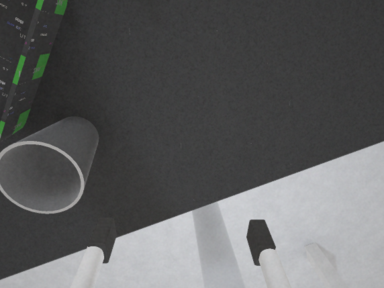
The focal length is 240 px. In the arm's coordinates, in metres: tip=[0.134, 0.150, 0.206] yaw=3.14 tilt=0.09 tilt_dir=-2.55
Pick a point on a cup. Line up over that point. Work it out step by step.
Cup: pixel (48, 168)
Spot straight below the gripper: (170, 112)
Offset right in the picture ≈ -0.145 m
Offset up in the picture ≈ -0.050 m
Picture right, in the arm's axes = (cos(yaw), sin(yaw)) = (cos(3.14), sin(3.14)) = (-1.000, 0.002)
Picture up, in the arm's axes = (-sin(yaw), cos(yaw)) = (-0.002, -1.000)
Move = offset right × picture right + offset up × picture up = -0.145 × (-1.000, 0.002) + (-0.050) × (-0.002, -1.000) = (0.145, 0.050) m
New position = tip + move = (0.134, 0.150) + (0.145, 0.050) = (0.279, 0.200) m
Distance to move = √(0.145² + 0.050²) = 0.153 m
Lined up already (within 0.02 m)? 0.153 ≥ 0.02, so no
